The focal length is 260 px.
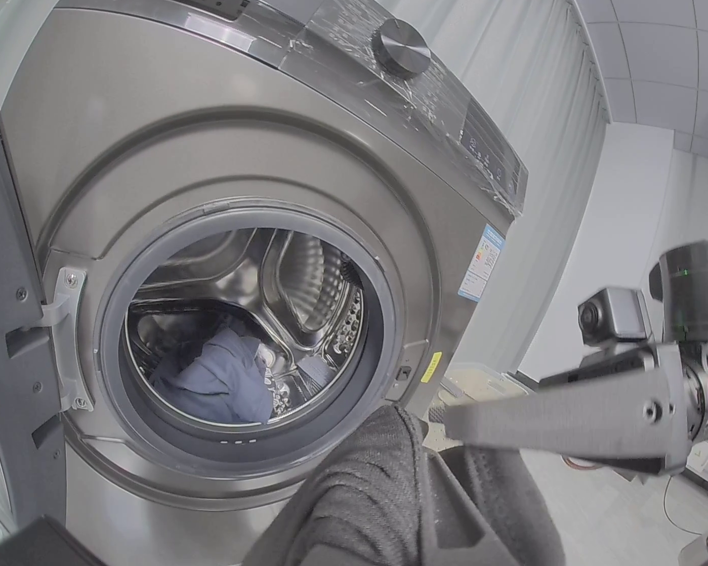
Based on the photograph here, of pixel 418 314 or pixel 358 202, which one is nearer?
pixel 358 202

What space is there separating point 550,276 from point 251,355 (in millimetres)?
2292

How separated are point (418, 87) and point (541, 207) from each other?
1689 mm

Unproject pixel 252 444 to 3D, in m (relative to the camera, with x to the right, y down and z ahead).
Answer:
(-0.149, 0.219, 0.318)

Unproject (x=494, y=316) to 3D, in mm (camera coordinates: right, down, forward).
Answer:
(917, 214, 1549)

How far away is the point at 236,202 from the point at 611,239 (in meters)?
2.73

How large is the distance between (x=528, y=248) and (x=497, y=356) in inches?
34.37

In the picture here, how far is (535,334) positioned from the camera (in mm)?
2031

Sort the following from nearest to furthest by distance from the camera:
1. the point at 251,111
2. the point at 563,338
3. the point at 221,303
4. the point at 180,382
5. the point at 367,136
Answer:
the point at 251,111
the point at 367,136
the point at 180,382
the point at 221,303
the point at 563,338

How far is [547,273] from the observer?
69.61 inches

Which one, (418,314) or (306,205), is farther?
(418,314)

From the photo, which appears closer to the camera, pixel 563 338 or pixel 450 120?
pixel 450 120

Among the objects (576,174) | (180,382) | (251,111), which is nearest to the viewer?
(251,111)

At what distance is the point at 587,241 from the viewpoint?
178.1cm

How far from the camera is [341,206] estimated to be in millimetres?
252

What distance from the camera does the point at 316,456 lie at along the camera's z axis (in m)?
0.32

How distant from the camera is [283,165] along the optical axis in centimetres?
21.4

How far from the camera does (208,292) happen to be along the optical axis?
474 mm

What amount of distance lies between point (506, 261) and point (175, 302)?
5.146ft

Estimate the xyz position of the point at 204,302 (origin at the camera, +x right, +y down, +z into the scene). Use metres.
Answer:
(-0.288, 0.032, 0.477)

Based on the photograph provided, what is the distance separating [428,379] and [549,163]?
5.664 feet

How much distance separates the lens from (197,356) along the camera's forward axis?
1.470ft

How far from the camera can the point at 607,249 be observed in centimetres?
162.9
